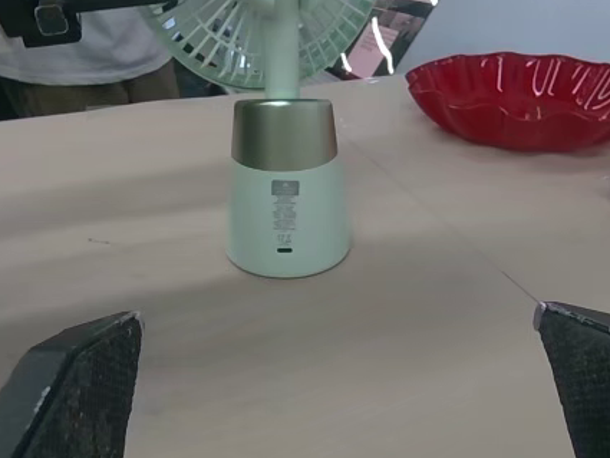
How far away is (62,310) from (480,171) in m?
0.35

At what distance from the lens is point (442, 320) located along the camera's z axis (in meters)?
0.30

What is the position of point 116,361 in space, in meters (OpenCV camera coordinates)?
(-0.030, 0.021, 0.087)

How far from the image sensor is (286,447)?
0.23 metres

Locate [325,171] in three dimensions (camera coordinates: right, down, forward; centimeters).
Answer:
(1.2, -3.3, 33.5)

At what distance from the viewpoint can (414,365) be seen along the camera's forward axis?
0.887ft

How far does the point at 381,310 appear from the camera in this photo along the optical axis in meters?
0.31

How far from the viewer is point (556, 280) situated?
33.8 centimetres

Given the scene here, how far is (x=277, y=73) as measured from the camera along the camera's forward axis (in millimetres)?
315

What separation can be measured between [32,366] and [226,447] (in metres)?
0.17

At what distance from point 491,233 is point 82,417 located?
1.167 ft

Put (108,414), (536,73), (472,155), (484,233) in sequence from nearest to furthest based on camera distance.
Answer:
(108,414) → (484,233) → (472,155) → (536,73)

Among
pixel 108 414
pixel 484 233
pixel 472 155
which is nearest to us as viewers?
pixel 108 414

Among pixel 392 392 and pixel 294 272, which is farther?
pixel 294 272

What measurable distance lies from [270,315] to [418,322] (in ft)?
0.27

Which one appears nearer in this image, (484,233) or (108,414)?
(108,414)

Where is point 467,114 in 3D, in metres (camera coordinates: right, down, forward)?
(0.148, -0.104, 0.522)

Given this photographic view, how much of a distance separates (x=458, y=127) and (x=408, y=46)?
54.2cm

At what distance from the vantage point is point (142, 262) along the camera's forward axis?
0.36m

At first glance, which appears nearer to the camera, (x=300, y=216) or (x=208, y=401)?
(x=208, y=401)

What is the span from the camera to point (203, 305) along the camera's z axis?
1.040 ft

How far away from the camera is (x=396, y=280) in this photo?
0.34 meters

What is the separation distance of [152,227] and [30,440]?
1.150 ft
